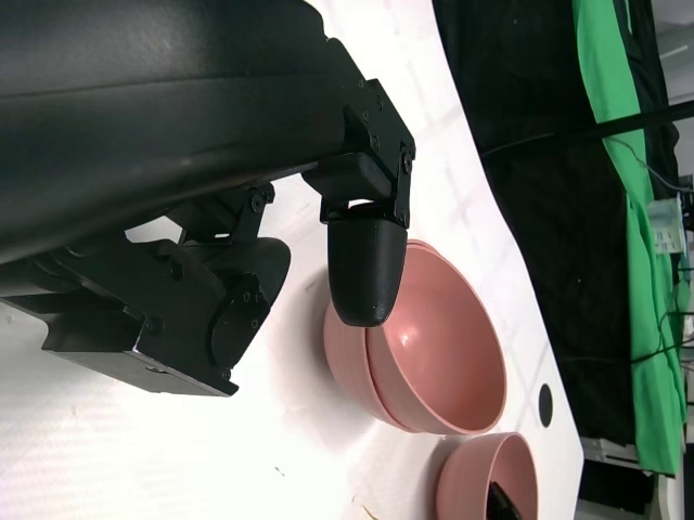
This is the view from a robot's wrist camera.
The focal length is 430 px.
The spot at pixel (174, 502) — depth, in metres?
Around 0.199 metres
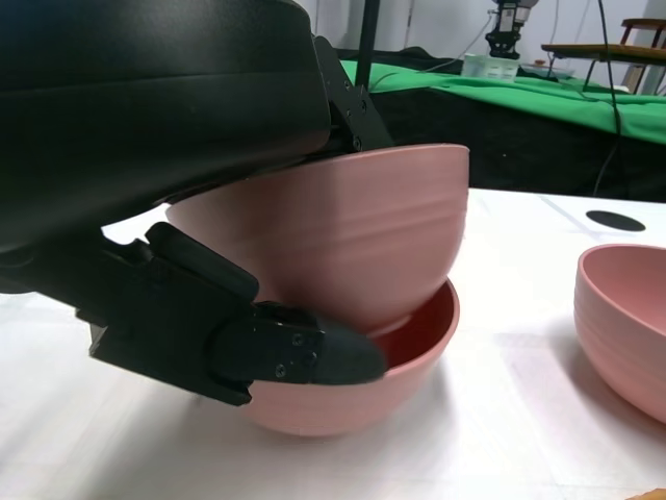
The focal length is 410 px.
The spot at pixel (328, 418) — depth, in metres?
Around 0.142 metres
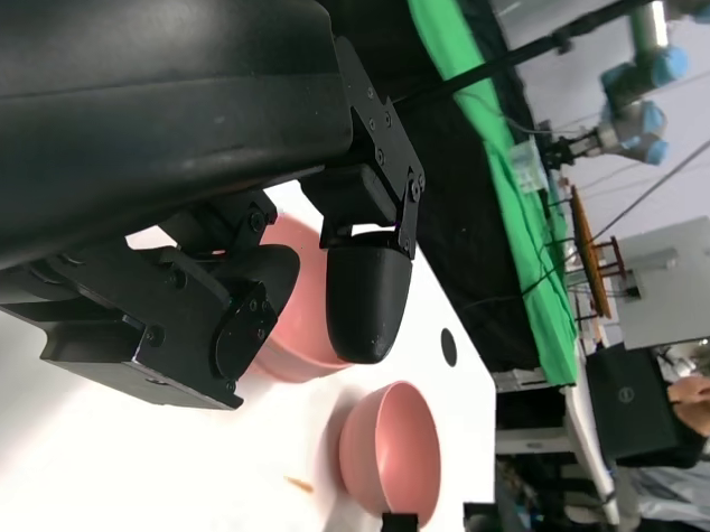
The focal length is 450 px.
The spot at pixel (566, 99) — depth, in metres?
Around 1.846 metres
